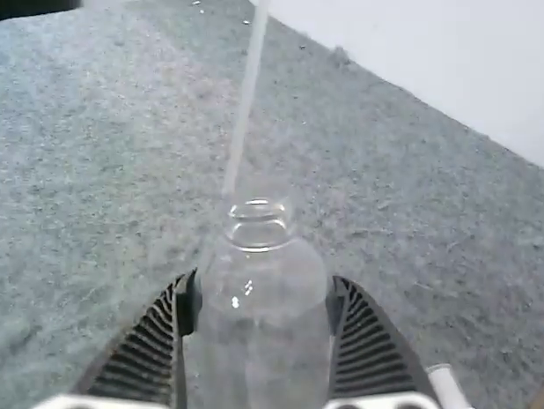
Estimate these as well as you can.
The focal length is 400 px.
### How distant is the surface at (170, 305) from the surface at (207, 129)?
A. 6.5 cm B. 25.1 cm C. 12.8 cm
B.

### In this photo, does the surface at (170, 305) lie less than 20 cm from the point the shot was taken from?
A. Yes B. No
A.

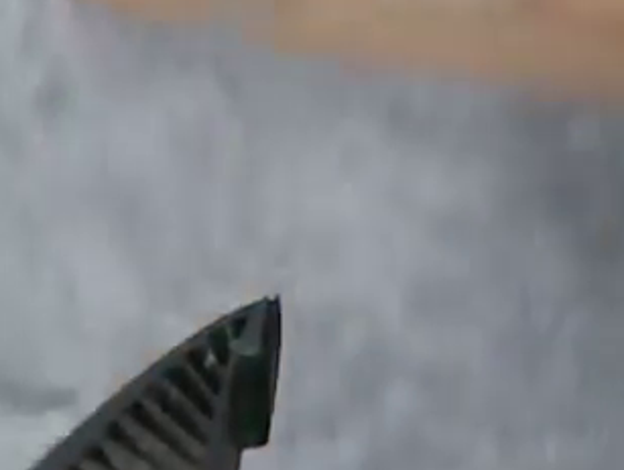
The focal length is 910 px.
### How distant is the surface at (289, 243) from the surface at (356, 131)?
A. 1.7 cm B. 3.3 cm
B.

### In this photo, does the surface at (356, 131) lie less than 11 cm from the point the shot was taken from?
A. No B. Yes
A.

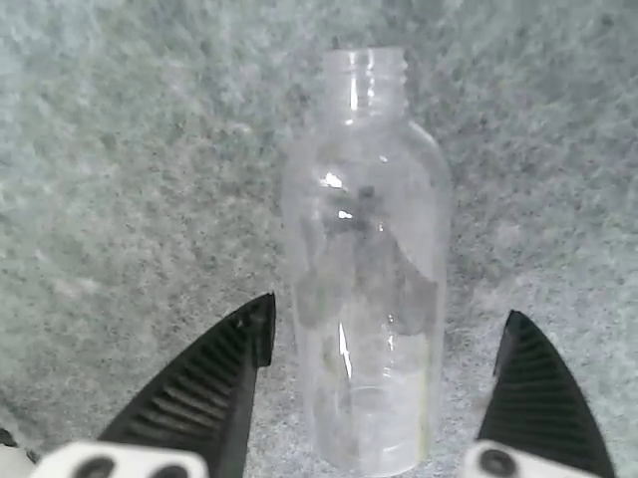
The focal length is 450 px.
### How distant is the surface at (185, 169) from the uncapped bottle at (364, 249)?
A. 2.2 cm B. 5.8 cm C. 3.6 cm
B.

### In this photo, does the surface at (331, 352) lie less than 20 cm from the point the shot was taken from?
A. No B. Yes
B.

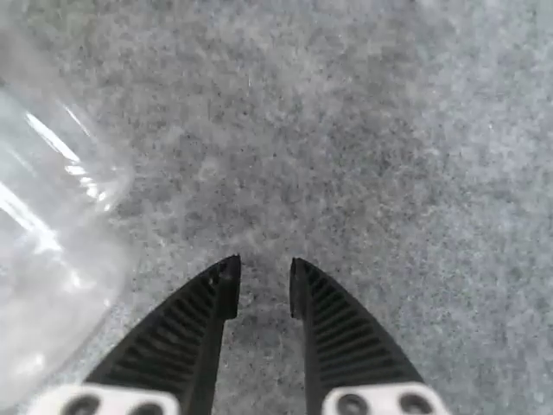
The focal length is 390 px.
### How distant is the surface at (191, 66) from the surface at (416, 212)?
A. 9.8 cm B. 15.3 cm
A.

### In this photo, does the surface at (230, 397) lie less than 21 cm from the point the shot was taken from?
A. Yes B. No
A.

